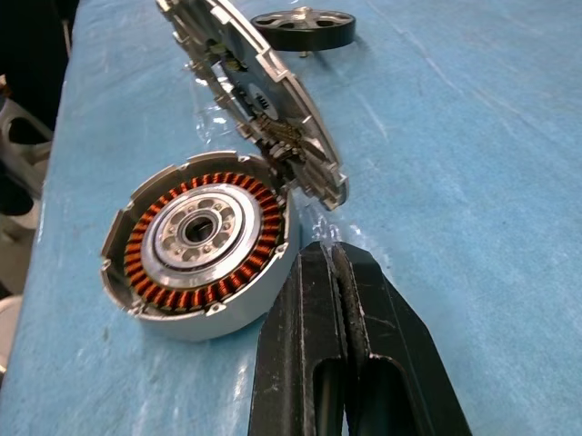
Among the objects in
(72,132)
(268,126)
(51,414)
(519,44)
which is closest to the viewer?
(268,126)

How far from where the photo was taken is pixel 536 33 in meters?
0.247

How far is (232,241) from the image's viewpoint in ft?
0.504

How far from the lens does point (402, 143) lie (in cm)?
20.6

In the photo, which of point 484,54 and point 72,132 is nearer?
point 484,54

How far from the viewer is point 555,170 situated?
17.7 centimetres

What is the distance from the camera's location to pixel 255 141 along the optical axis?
0.150 metres

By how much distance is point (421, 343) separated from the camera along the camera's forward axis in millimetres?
63

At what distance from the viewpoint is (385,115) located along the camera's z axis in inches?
8.79

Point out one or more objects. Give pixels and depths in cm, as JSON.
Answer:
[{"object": "motor housing", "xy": [201, 258], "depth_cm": 15.4}, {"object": "lid", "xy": [259, 101], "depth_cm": 12.1}]

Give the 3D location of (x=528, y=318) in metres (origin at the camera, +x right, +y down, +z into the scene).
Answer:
(0.096, 0.038, 0.141)

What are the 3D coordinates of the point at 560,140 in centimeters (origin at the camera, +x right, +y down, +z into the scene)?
(14.5, -4.3, 18.7)

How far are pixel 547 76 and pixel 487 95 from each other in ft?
0.128

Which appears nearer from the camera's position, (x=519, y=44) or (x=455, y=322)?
(x=455, y=322)

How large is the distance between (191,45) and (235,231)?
0.244ft

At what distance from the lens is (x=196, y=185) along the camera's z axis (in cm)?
18.3

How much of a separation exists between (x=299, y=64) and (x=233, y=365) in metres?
0.227

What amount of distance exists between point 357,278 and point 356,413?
0.082 feet
